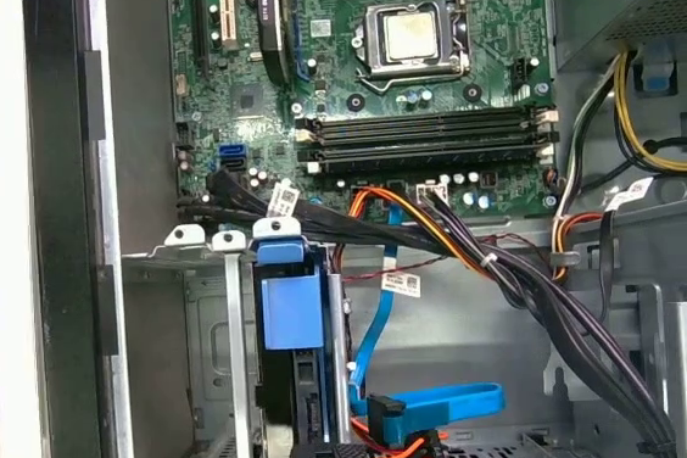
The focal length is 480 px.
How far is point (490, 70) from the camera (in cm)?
31.3
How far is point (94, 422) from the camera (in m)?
0.166
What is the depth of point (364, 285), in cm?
33.4
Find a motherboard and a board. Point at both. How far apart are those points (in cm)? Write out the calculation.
Motherboard: pixel (336, 88), depth ≈ 32.0 cm
Board: pixel (233, 106), depth ≈ 32.4 cm
Gap across the image ≈ 7.0 cm
Depth gap = 32.4 − 32.0 = 0.4 cm
Distance = √(gap across the image² + depth gap²) = √(7.0² + 0.4²) = 7.0 cm
